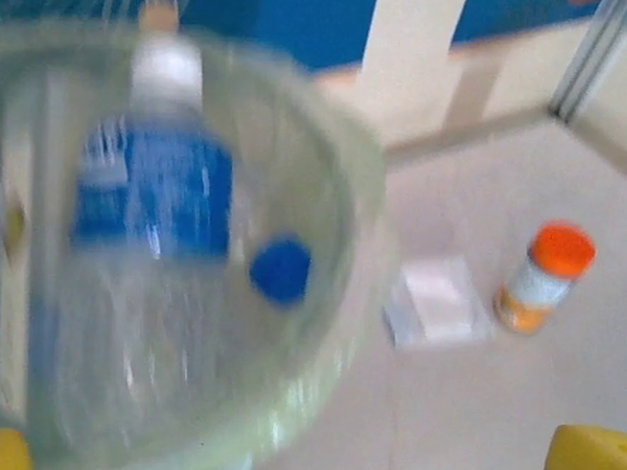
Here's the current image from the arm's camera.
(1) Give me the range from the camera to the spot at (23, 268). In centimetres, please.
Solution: about 22.6cm
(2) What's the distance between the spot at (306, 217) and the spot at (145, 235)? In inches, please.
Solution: about 3.3in
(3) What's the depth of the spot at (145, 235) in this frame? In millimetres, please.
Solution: about 201mm
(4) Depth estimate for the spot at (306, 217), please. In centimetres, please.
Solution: about 26.0cm
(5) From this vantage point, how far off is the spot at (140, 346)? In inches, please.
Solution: about 8.0in
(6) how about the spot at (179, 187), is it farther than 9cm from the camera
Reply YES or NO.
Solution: YES
